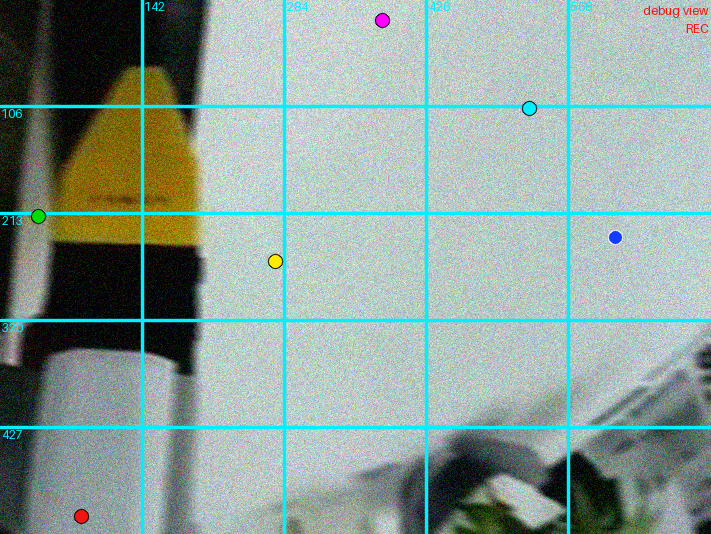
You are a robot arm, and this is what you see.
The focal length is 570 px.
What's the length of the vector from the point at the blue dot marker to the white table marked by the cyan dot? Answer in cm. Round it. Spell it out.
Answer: seventeen centimetres
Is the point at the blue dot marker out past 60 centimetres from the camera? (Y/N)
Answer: N
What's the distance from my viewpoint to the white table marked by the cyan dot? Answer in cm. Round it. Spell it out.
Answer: twenty-two centimetres
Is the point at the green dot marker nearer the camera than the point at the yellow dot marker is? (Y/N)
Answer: Y
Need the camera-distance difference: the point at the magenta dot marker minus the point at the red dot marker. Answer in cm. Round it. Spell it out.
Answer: nine centimetres
